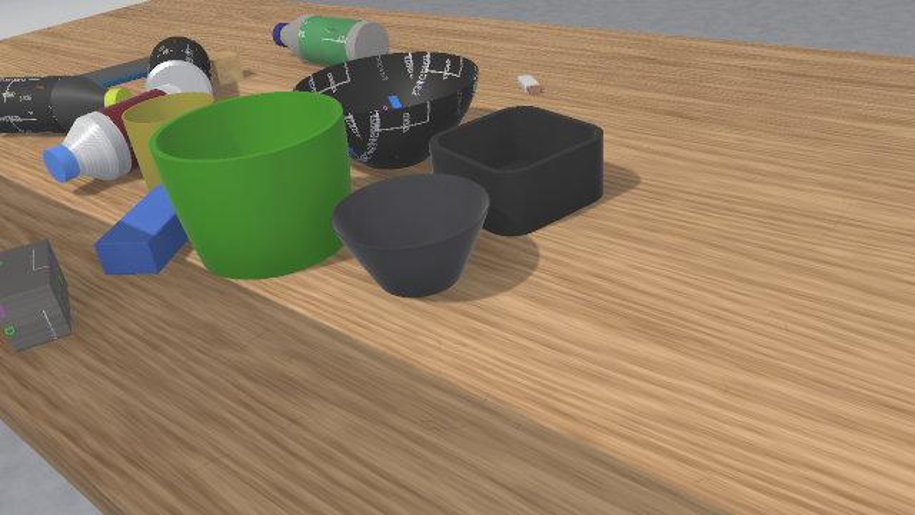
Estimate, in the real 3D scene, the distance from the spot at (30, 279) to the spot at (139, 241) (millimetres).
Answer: 74
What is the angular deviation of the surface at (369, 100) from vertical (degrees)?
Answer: 37
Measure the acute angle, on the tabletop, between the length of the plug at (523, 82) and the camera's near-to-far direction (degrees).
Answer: 8
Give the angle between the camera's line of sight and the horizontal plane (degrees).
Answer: 31
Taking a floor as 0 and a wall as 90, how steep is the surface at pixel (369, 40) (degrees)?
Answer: 90
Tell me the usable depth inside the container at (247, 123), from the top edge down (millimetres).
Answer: 81
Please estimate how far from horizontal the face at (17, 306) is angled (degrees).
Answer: 90
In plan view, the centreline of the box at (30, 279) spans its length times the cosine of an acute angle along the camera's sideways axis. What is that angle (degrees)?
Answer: 63
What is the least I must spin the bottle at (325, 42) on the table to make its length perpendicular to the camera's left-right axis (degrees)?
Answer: 46
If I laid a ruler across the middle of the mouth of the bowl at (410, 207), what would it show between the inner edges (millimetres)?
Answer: 96
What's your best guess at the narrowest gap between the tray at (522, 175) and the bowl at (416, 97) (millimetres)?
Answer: 17
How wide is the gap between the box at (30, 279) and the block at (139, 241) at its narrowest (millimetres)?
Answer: 25
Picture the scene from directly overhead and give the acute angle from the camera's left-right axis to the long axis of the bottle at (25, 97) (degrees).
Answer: 13
